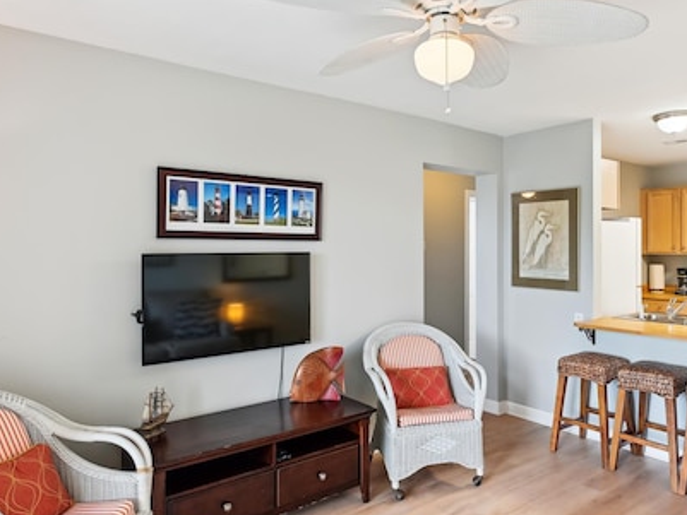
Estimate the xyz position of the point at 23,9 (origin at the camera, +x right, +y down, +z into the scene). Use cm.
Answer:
(-135, -106, 236)

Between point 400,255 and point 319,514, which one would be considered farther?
point 400,255

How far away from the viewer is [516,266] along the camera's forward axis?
14.5ft

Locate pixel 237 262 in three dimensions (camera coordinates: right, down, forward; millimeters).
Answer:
(-591, 28, 3040)

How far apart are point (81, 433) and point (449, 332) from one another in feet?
12.8

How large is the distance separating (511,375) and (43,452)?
139 inches

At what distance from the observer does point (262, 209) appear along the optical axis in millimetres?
3224

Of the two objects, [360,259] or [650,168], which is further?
[650,168]

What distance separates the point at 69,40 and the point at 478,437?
3.11 m

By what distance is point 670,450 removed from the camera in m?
3.03

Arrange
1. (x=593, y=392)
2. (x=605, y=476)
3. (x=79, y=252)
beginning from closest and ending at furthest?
(x=79, y=252)
(x=605, y=476)
(x=593, y=392)

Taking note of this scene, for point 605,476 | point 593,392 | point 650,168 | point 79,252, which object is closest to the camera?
point 79,252

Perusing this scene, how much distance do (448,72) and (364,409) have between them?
203 cm

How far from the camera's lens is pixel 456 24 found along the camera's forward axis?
1766 millimetres

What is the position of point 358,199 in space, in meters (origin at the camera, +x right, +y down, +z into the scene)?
(0.12, -0.41, 3.64)

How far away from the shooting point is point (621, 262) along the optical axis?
416cm

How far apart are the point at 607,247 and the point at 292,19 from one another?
3.08 meters

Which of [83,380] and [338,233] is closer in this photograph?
[83,380]

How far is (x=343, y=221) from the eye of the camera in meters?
3.57

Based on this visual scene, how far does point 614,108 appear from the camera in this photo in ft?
11.6

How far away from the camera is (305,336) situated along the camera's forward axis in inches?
130

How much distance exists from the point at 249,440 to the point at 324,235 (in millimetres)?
1399

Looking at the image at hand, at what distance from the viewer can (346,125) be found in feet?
11.7
